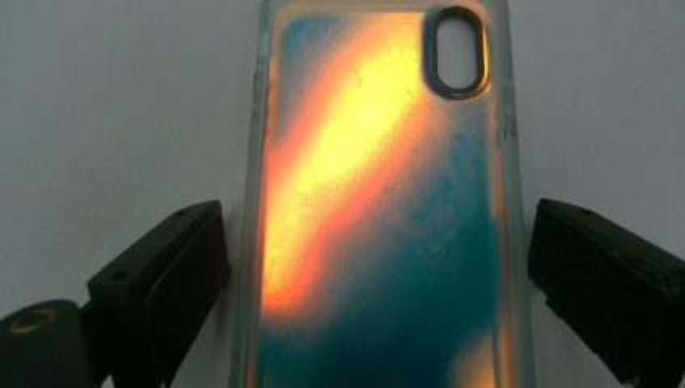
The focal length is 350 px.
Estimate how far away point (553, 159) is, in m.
0.109
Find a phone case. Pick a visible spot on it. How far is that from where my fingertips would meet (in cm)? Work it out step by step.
Where the fingertips would meet: pixel (372, 217), depth ≈ 11.4 cm
Phone case: pixel (380, 201), depth ≈ 10.6 cm
Ahead = object depth − fingertip depth = 10.6 − 11.4 = -0.8 cm
Right of the fingertips ≈ 0.2 cm
Down from the fingertips ≈ -0.5 cm
Straight-line distance = √(ahead² + right² + down²) = √((-0.8)² + 0.2² + (-0.5)²) = 1.0 cm
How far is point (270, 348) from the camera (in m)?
0.093
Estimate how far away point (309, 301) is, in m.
0.101
